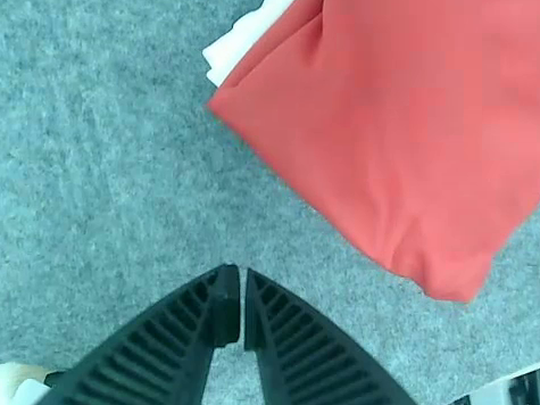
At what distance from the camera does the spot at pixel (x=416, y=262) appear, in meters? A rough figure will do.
Looks like 0.23 m.
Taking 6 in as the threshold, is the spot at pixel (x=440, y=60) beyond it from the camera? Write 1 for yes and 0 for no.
1
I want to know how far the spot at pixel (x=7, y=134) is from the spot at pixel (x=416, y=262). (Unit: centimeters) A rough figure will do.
Roughly 20 cm.
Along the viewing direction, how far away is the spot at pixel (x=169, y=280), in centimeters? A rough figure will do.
Looks like 26 cm.
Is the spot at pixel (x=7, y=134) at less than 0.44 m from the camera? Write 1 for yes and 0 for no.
1
